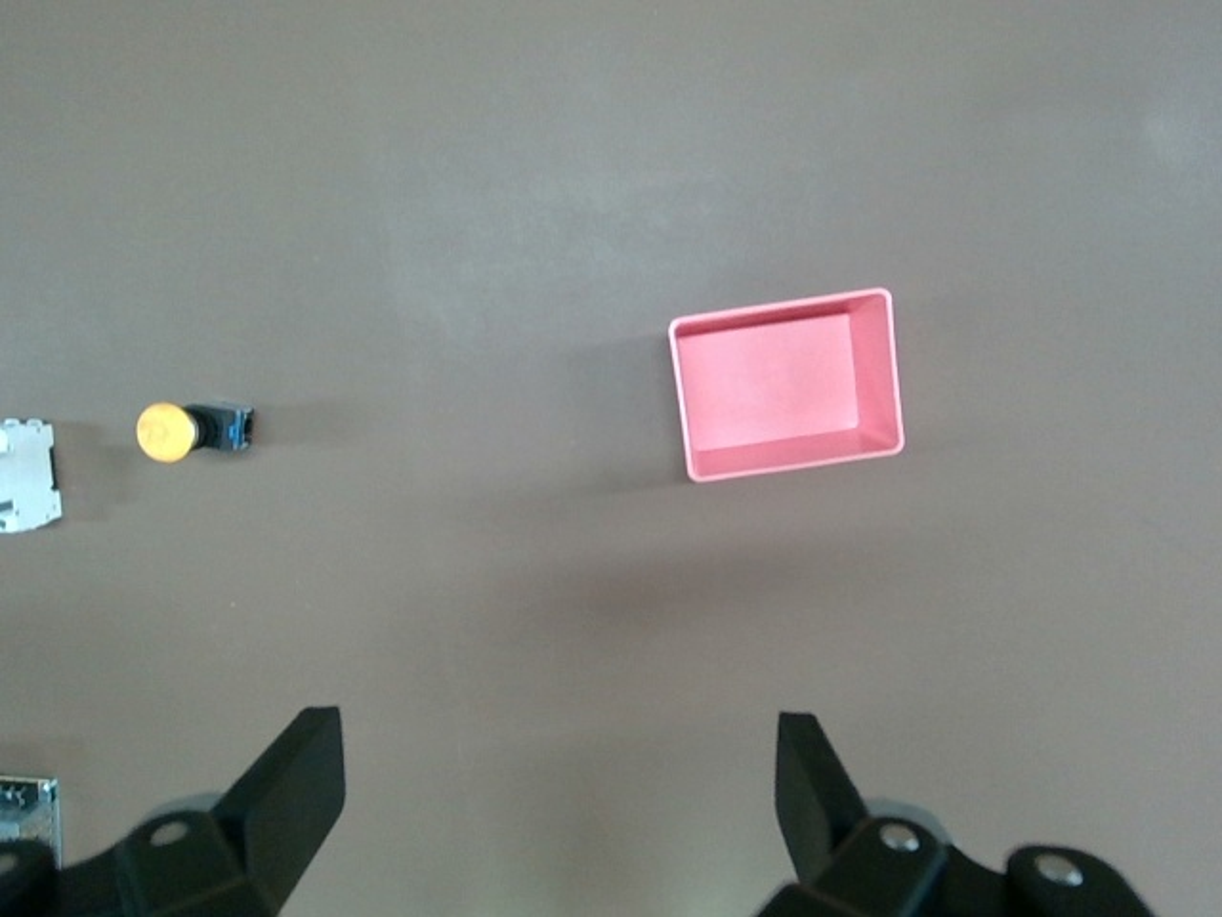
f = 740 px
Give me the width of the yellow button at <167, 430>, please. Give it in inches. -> 1.6 in.
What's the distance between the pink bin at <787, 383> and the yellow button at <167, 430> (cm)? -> 43.4 cm.
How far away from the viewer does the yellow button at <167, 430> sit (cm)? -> 49.0 cm.
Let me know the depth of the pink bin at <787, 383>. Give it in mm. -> 550 mm.
